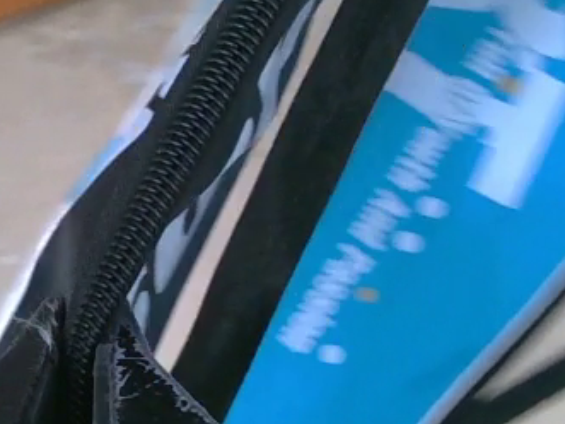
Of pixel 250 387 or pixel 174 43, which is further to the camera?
pixel 174 43

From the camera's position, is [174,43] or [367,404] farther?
[174,43]

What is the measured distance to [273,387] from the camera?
41.1 cm

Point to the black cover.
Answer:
(258, 69)

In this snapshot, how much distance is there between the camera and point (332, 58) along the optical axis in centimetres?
17.2

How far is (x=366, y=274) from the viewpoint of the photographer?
432mm

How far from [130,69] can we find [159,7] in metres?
0.04

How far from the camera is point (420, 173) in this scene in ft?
1.46

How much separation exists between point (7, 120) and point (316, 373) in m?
0.24

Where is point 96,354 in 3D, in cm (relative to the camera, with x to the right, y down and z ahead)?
(-2.8, 2.1, 10.6)

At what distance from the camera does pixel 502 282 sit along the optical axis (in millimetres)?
441

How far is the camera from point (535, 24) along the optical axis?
1.530ft

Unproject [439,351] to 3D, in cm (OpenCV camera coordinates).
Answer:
(8.3, 7.6, 43.1)

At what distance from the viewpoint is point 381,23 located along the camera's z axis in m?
0.17

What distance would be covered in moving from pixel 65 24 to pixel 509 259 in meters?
0.30

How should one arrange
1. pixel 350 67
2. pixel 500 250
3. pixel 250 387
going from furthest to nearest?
1. pixel 500 250
2. pixel 250 387
3. pixel 350 67

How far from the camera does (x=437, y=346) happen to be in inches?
16.97

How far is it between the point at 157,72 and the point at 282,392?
20.4cm
